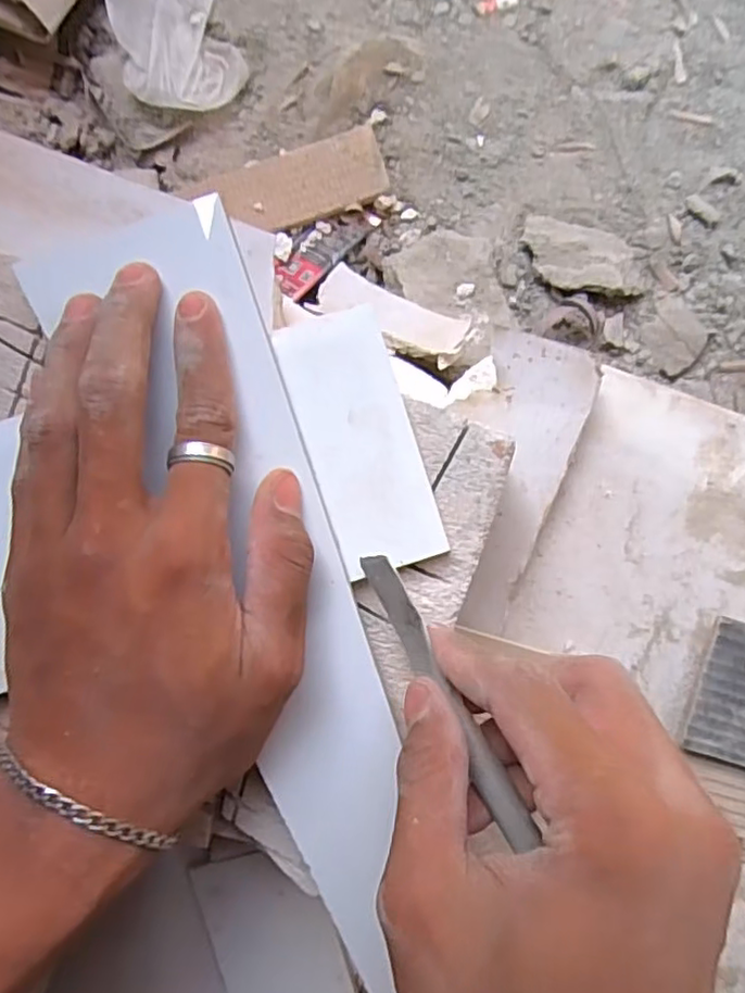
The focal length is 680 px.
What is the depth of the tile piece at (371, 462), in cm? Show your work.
Edge pixels: (319, 317), (401, 567)
Physical size: about 10.0 cm
Apparent size = sqrt((401 - 319)^2 + (567 - 317)^2) = 263 px
Distance = focal length * physical size / apparent size = 680 * 10.0 / 263 = 25.9 cm
